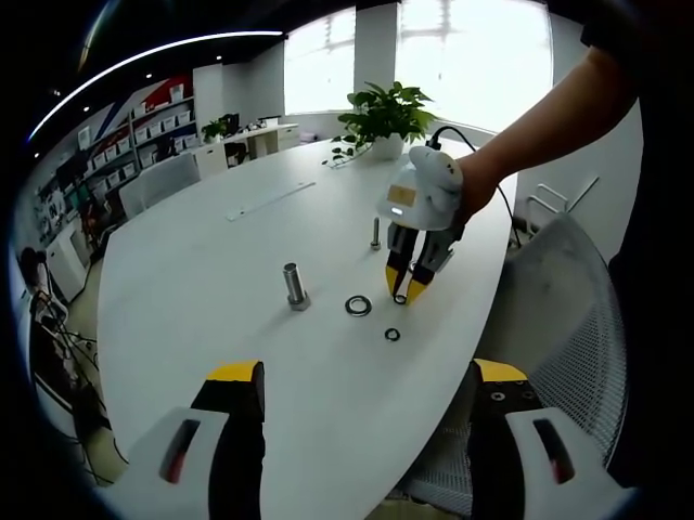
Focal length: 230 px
Let me know the depth of the spot at pixel (260, 306). Report lengths in cm. Number only. 29.9
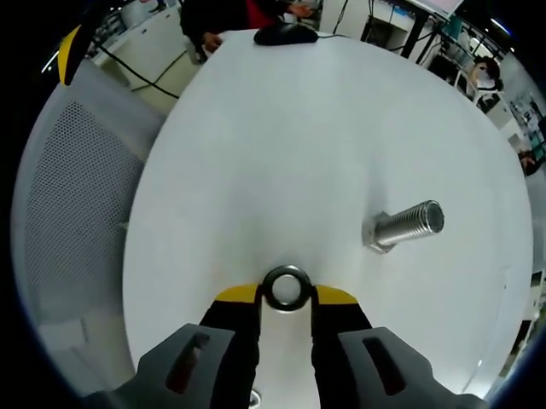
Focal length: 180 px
Let me know the depth of the washer located at (287, 271). Report lengths in cm. Number only. 12.0
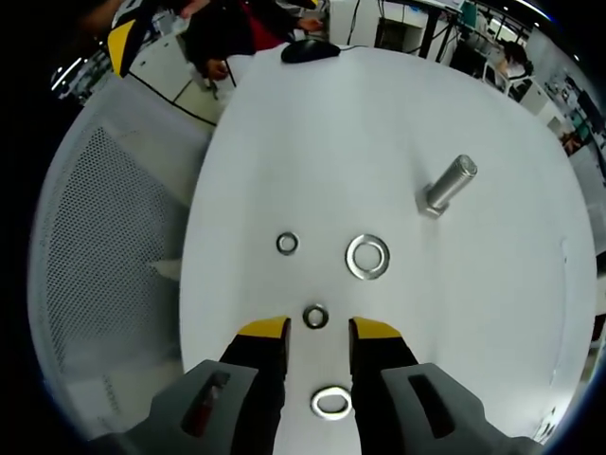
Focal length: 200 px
Let me know the depth of the spot at pixel (309, 313). Report lengths in cm. Number only. 13.8
